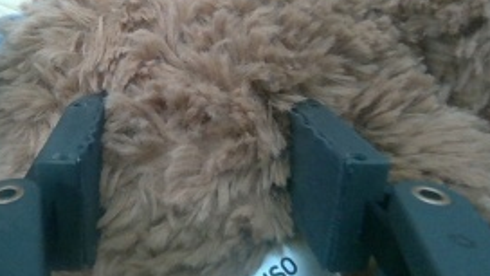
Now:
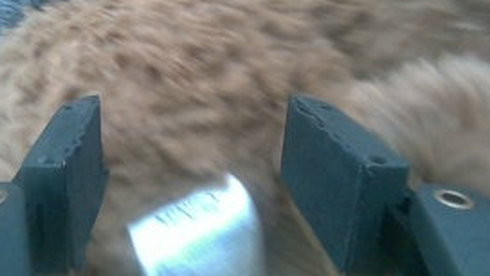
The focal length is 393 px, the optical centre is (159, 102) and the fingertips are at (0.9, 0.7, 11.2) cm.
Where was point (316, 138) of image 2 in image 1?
[302, 136]
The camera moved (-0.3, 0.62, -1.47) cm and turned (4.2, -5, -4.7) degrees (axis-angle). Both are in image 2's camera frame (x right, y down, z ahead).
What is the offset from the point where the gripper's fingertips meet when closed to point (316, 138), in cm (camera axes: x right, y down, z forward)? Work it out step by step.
Same point in image 1: (302, 136)
Lens distortion: small
With the camera's turn undone = (302, 136) rotated by (-4.2, 5, 4.7) degrees = (339, 181)
Parallax in y = 181 - 138 = 43 px
Pixels from centre = 181 - 102 = 79 px
Depth = (focal length * move down - pixels from centre * move ahead) / parallax = (393 * 0.62 - 79 * (-1.47)) / 43 = (243.66 - (-116.13)) / 43 = 359.79 / 43 = 8.4 cm
Right of the camera = (x - centre x) * depth / focal length = (316 - 159) * 8.4 / 393 = 3.4 cm
Down from the camera = (y - centre y) * depth / focal length = (138 - 102) * 8.4 / 393 = 0.8 cm
From the fingertips = (right, down, depth) - fingertips = (3.4, 0.8, 8.4) - (0.9, 0.7, 11.2) = (2.5, 0.1, -2.8) cm
Between the fingers? maybe
